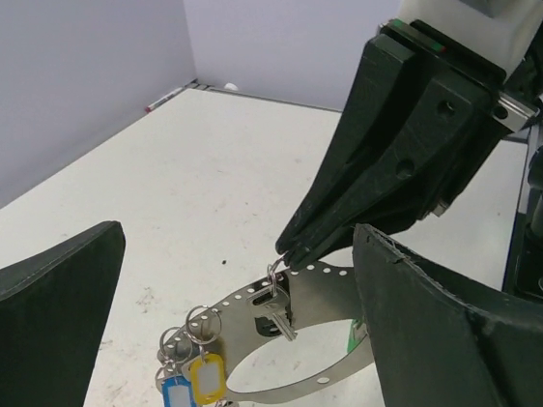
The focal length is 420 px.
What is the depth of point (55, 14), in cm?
71.7
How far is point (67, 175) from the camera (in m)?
0.74
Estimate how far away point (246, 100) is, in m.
0.91
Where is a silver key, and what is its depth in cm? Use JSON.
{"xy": [269, 303], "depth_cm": 24.0}
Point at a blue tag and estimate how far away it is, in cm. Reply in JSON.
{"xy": [177, 391], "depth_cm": 25.8}
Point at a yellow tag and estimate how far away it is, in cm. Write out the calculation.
Location: (209, 383)
Edges: (191, 381), (225, 376)
Apparent size = sqrt((225 - 191)^2 + (381 - 376)^2) = 34 px
Actual size: about 2.1 cm
Depth = focal length * actual size / apparent size = 420 * 2.1 / 34 = 25.9 cm
